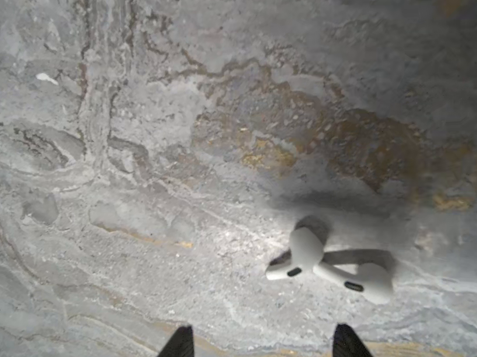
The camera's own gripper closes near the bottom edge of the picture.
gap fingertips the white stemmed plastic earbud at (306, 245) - 45 millimetres.
